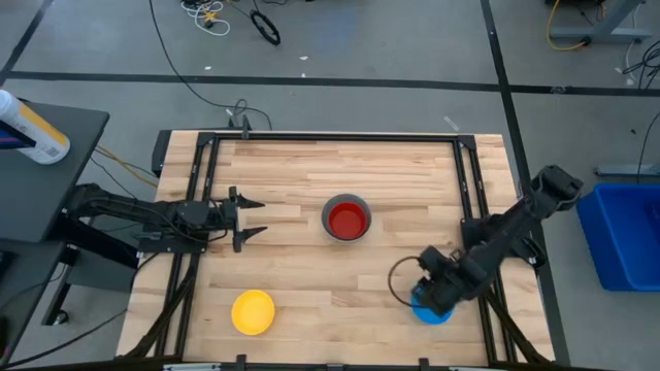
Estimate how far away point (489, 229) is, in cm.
88.7
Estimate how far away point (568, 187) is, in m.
0.668
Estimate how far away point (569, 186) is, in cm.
66.7
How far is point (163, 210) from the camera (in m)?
0.852
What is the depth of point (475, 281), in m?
0.670
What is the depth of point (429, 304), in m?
0.740
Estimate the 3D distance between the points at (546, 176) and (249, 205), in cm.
73.9
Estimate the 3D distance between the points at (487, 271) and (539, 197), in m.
0.179
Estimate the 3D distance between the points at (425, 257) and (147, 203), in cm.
72.6
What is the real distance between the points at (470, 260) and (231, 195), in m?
0.624
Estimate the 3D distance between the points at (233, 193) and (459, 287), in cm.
61.7
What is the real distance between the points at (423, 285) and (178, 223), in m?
0.635
